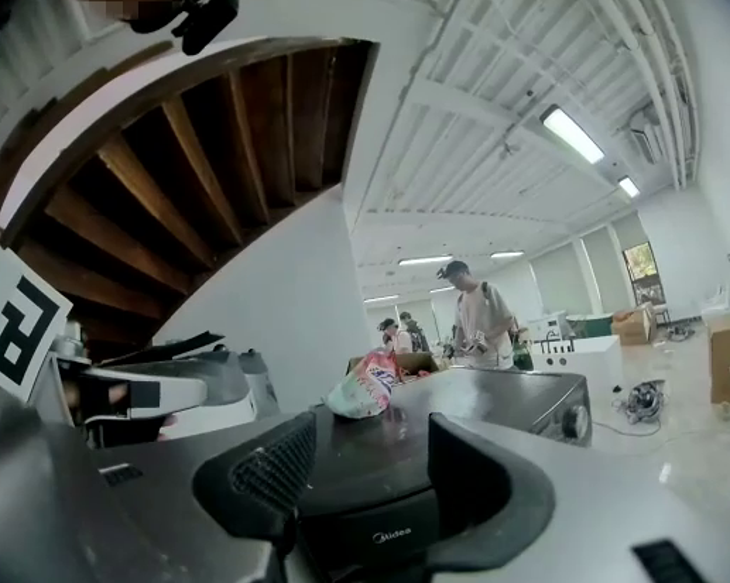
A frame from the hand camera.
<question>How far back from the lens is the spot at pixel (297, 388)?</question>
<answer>163.2 cm</answer>
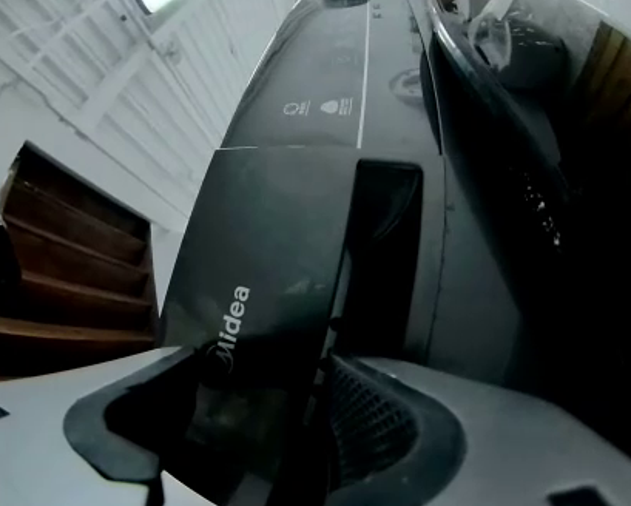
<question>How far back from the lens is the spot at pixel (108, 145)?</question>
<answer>112.8 cm</answer>
